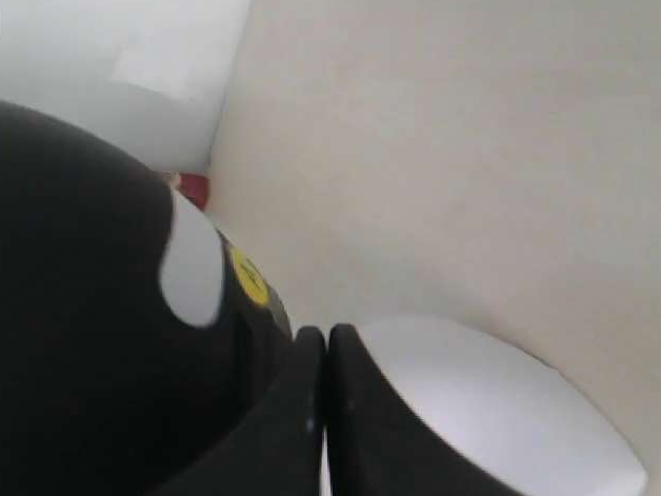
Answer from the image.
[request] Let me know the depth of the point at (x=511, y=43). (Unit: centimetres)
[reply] Estimated at 35.3 centimetres.
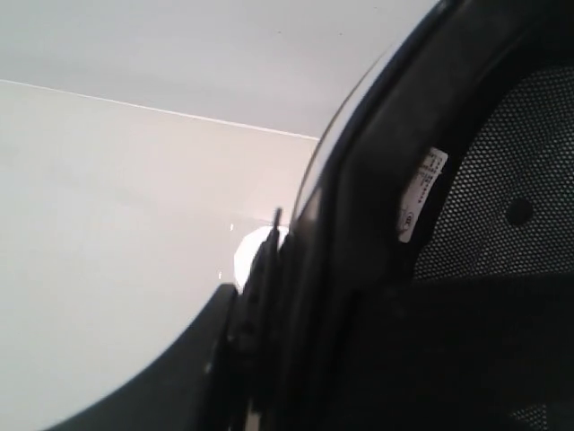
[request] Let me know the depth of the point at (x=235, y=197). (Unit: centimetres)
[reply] Estimated at 87.1 centimetres.
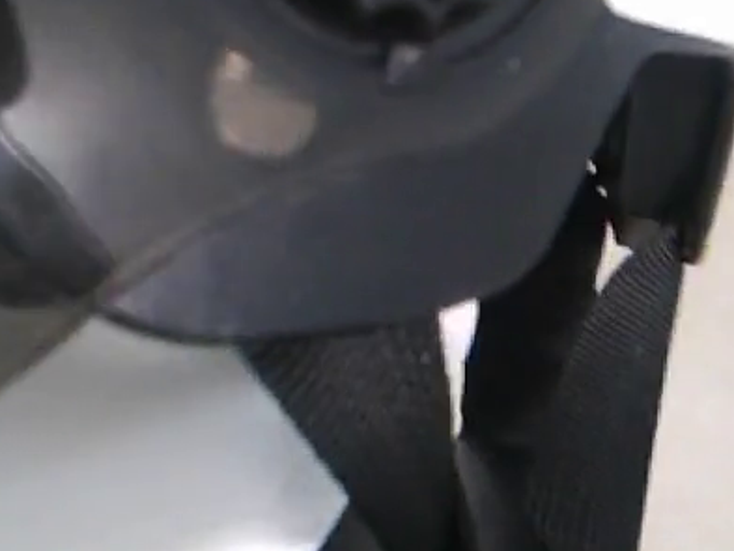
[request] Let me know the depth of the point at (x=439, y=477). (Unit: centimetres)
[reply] Estimated at 9.6 centimetres.
